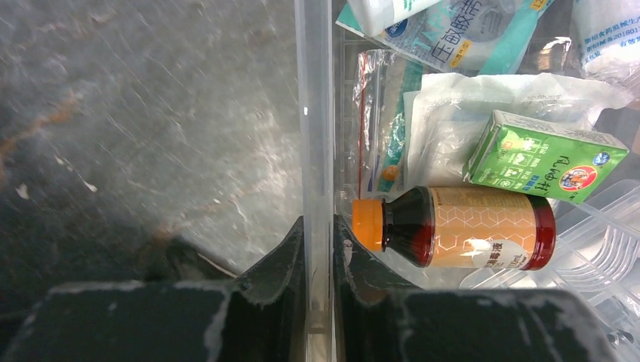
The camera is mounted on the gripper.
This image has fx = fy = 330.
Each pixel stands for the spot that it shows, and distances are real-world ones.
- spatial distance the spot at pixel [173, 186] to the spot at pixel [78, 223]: 3 inches
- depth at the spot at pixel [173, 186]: 9 inches
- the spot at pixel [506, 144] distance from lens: 6 inches
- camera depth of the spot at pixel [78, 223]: 9 inches
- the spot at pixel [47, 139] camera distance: 8 inches
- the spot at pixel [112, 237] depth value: 9 inches
